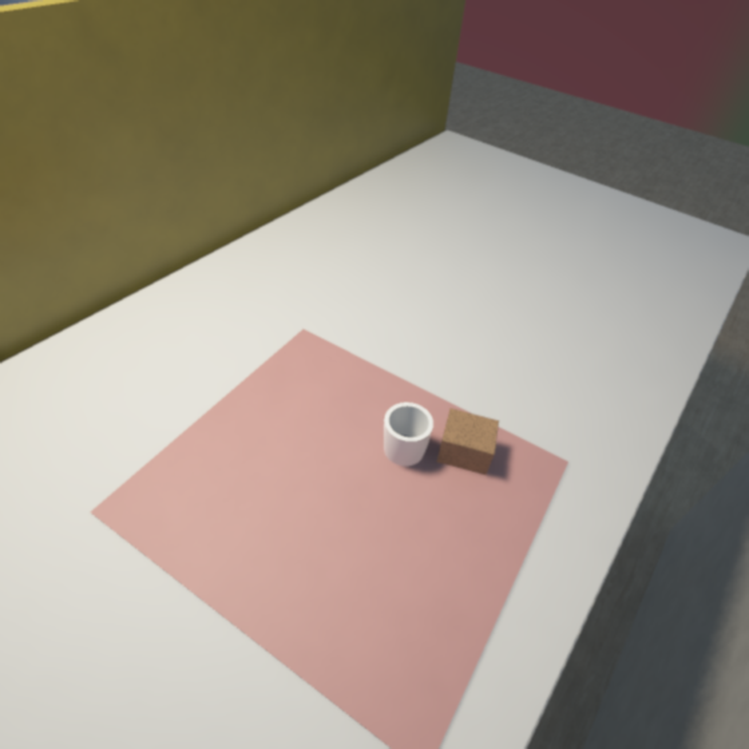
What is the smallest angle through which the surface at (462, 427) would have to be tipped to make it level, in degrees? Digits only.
0
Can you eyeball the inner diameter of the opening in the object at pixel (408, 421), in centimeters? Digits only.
4.7
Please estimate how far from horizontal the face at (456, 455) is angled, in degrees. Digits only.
90
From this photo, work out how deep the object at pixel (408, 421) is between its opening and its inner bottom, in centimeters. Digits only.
5.3
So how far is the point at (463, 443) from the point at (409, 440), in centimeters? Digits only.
6.4
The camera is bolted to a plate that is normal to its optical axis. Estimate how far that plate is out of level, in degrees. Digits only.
44
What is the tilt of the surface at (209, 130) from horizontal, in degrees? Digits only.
90
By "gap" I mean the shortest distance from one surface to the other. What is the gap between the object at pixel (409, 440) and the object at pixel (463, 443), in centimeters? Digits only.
1.4
